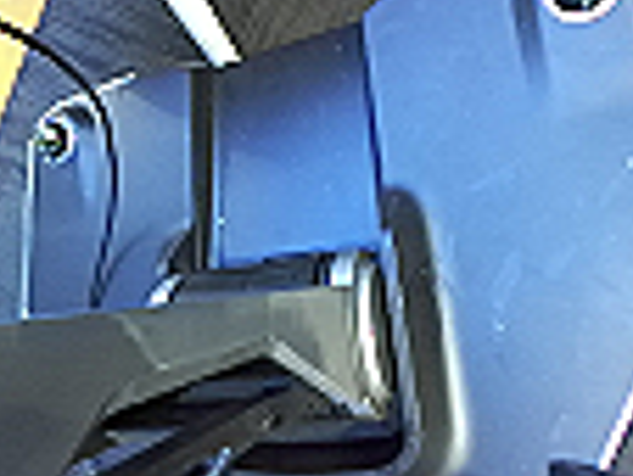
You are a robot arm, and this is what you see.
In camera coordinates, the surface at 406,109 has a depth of 0.42 meters.
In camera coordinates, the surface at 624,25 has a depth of 0.36 meters.
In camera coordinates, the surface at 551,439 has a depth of 0.34 meters.
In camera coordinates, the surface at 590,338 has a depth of 0.34 meters.
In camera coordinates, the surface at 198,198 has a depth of 0.49 meters.
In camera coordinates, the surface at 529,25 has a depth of 0.39 meters.
